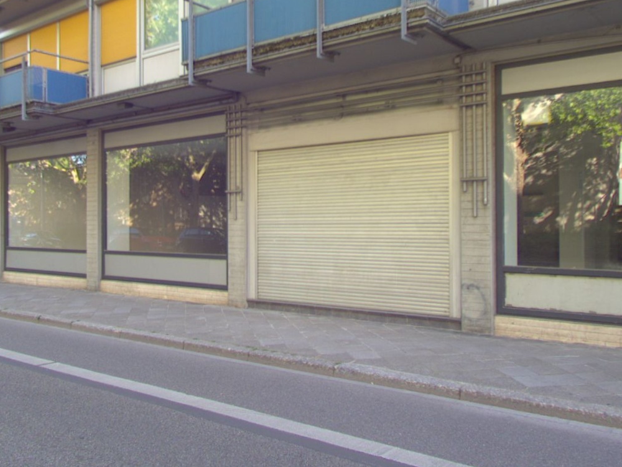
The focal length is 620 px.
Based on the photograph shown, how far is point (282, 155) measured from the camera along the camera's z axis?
33.0 ft

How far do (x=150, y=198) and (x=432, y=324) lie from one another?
12397 mm

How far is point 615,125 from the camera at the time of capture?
13.6m

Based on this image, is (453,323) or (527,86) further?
(453,323)

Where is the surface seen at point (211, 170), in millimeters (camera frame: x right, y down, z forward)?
(-3471, -2119, 21420)

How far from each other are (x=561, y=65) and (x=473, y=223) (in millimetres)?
2086

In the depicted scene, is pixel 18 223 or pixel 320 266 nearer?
pixel 320 266

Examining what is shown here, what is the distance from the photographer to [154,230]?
19123mm

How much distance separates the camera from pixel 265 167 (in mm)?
10247

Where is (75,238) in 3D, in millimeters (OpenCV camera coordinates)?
(-6572, 158, 16626)

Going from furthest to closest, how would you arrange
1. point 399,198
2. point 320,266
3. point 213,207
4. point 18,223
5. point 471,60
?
point 213,207, point 18,223, point 320,266, point 399,198, point 471,60

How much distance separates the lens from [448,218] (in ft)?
28.3

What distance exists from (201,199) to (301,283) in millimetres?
11731

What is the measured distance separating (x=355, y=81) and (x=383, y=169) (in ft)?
4.32

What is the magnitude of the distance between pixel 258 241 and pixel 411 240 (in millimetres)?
2676

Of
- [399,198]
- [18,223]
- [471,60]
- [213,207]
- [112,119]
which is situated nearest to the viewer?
[471,60]

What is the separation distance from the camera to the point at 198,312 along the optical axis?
33.2ft

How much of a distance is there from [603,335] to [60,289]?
1064cm

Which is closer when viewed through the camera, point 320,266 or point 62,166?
point 320,266

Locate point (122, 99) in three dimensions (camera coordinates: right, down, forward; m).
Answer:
(-3.32, -2.31, 10.59)

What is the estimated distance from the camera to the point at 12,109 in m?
12.0

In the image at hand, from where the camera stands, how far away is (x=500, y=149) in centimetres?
823

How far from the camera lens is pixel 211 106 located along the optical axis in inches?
423
